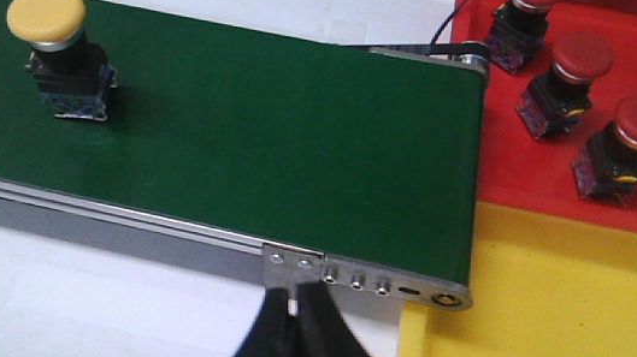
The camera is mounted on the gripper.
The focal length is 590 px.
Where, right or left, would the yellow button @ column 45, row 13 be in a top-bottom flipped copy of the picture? left
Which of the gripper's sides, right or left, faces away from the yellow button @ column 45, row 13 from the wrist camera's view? right
